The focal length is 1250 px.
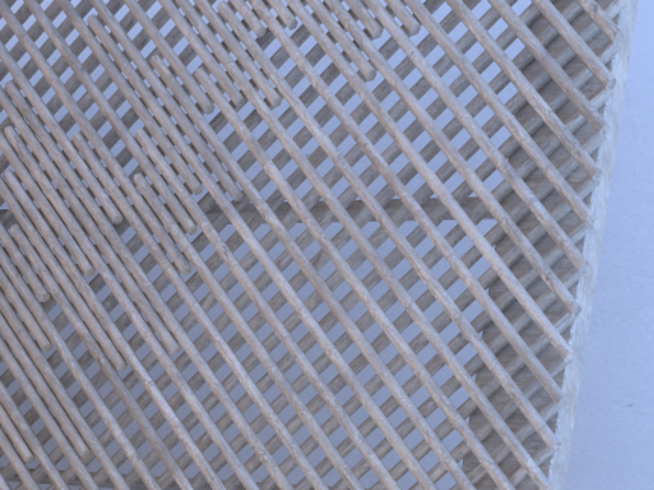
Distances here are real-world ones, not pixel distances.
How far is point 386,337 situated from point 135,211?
936 mm

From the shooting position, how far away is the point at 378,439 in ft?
15.5

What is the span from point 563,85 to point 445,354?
2.32ft

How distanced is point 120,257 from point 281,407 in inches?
26.9

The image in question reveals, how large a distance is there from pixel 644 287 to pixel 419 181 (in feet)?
3.33

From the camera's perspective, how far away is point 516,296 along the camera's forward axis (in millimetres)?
3419

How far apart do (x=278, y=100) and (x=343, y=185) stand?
4.22 feet

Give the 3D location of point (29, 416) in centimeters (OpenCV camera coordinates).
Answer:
(-90, 49, 404)

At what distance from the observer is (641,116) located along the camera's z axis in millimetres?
4678

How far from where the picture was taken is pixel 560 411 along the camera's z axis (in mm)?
3336

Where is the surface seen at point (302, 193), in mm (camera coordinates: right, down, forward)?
(-88, -173, 5355)

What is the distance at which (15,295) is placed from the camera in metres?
4.15

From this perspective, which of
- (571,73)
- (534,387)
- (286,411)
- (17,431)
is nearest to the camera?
(534,387)

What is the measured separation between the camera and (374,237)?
12.3 feet

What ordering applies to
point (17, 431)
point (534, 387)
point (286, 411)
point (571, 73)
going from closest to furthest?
point (534, 387) → point (571, 73) → point (17, 431) → point (286, 411)

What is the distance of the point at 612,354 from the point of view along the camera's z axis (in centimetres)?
436

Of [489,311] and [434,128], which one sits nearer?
[489,311]

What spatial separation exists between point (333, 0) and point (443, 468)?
1310mm

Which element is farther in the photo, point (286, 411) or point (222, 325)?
point (286, 411)

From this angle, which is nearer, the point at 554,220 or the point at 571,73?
the point at 554,220

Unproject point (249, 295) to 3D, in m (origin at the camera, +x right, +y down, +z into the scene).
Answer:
(-0.22, 0.13, 3.78)

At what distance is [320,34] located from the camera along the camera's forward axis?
399cm

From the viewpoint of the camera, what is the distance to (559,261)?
11.5ft
